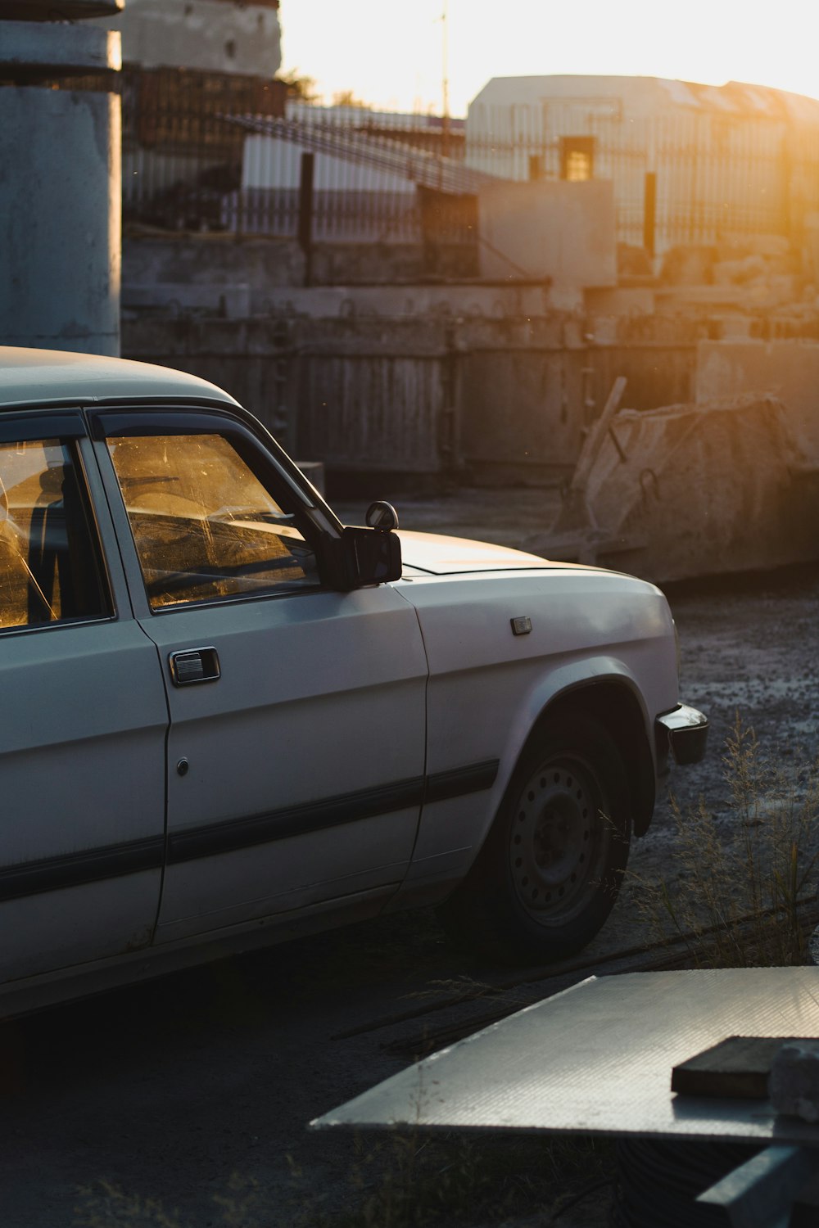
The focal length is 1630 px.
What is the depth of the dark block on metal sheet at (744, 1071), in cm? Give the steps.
Endpoints: (671, 1091), (818, 1038)
True span ≈ 26.6 cm
Span in pixels = √((818 - 671)² + (1091 - 1038)²) = 156 px
Distance = focal length × true span / span in pixels = 1630 × 26.6 / 156 = 277.9 cm
